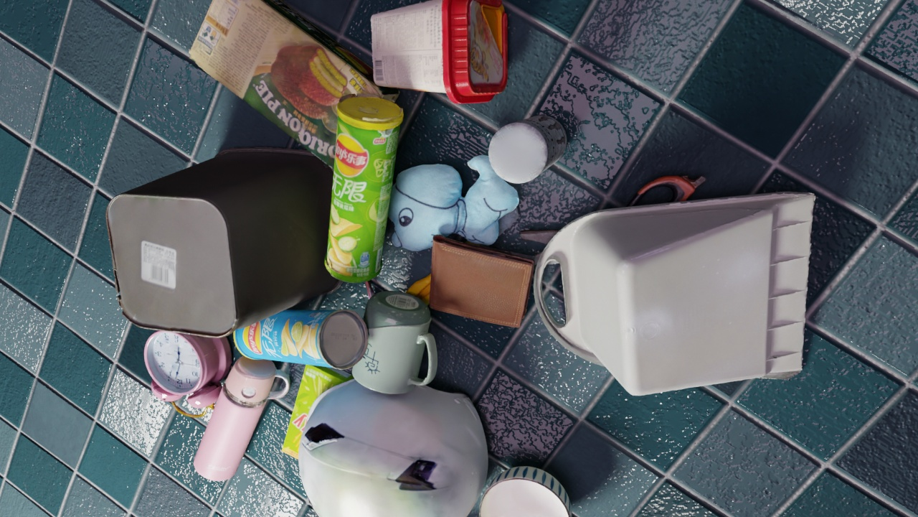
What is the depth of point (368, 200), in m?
0.72
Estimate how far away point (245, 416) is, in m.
0.92
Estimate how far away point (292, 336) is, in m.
0.79
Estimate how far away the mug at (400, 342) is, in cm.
80.9
